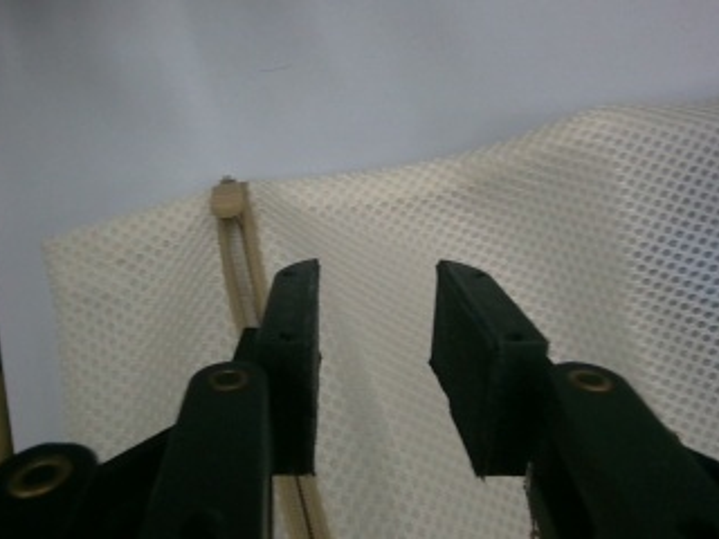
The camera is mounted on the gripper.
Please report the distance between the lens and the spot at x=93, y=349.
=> Its depth is about 0.158 m.
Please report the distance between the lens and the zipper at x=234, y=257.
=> Its depth is about 0.173 m.
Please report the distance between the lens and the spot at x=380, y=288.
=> Its depth is about 0.178 m.
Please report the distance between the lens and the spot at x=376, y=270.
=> Its depth is about 0.180 m.
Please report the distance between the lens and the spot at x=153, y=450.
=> Its depth is about 0.066 m.
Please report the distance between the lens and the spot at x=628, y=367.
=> Its depth is about 0.176 m.
